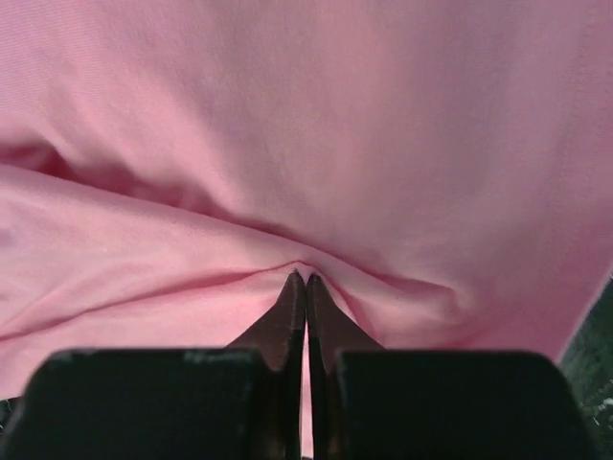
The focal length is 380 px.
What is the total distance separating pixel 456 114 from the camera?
11.2 centimetres

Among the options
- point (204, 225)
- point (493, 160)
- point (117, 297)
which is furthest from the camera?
point (117, 297)

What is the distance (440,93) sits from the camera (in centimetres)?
11.0

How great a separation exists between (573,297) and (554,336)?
0.019m

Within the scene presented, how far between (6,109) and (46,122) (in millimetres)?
12

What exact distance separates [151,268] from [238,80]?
91mm

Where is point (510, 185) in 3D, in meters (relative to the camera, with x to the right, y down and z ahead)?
(0.065, -0.016, 0.121)

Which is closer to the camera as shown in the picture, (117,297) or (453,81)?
(453,81)

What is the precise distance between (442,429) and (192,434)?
0.020 metres

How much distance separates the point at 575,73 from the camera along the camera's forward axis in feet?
0.332

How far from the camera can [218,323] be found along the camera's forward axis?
179mm

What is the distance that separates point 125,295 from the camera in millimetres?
182

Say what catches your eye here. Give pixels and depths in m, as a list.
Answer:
- pink t-shirt [306, 144]: 0.124 m

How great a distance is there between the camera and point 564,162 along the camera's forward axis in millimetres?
115

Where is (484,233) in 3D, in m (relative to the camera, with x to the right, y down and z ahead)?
(0.062, 0.000, 0.132)

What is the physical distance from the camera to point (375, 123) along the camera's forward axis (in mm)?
118

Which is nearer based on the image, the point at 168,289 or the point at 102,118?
the point at 102,118

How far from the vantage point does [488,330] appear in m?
0.154
